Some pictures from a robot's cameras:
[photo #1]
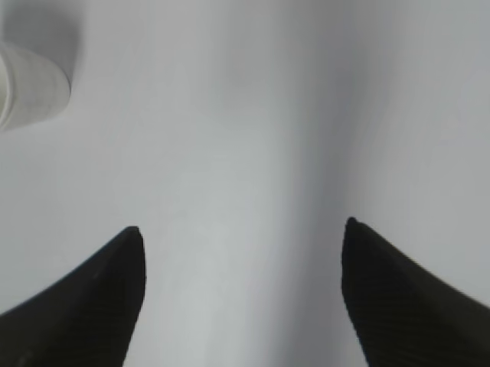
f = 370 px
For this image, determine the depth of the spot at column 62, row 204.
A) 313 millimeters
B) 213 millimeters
A) 313 millimeters
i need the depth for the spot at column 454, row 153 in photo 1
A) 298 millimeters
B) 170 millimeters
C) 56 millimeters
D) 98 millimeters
A) 298 millimeters
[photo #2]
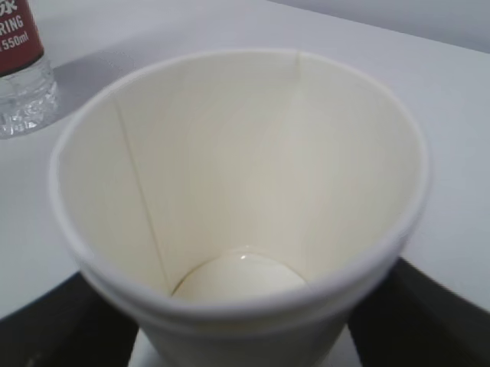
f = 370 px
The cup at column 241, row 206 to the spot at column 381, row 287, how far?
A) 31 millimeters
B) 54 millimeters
B) 54 millimeters
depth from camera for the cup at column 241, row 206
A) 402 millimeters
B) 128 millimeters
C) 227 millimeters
B) 128 millimeters
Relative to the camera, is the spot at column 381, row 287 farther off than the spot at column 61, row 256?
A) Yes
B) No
B) No
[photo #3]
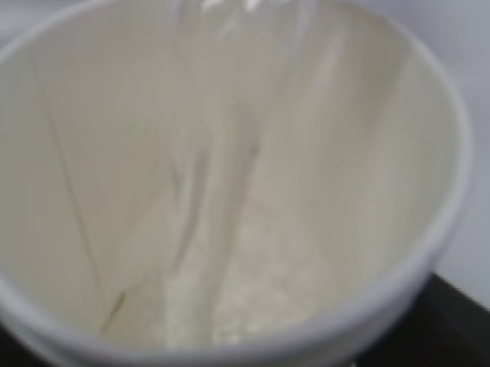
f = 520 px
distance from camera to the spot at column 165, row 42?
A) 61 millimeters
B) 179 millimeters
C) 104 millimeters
C) 104 millimeters
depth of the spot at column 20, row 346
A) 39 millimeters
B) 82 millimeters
B) 82 millimeters
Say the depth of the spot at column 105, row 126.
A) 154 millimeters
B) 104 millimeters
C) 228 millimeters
B) 104 millimeters
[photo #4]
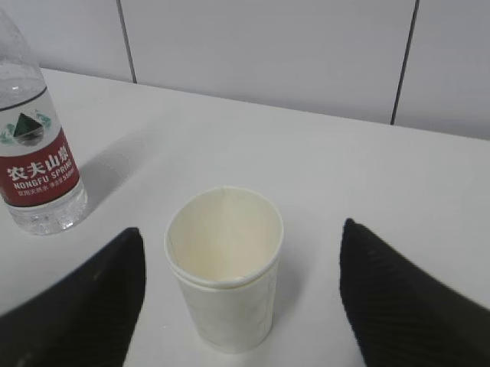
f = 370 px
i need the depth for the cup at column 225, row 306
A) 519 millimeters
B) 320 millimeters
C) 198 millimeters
C) 198 millimeters
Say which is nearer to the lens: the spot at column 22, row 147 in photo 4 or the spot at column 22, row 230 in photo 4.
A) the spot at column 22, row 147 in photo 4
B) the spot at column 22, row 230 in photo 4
A) the spot at column 22, row 147 in photo 4
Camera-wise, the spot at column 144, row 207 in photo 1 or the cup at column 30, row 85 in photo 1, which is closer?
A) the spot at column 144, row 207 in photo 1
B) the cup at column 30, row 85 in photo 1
B) the cup at column 30, row 85 in photo 1
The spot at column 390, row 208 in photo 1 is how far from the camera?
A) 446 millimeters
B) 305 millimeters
B) 305 millimeters
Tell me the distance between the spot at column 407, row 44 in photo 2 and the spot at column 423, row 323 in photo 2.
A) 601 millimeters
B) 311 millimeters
B) 311 millimeters
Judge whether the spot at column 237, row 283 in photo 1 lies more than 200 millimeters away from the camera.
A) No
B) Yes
B) Yes
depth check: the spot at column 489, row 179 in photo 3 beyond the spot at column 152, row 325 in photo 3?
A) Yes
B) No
A) Yes
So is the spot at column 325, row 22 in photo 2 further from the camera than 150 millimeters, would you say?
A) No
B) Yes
B) Yes
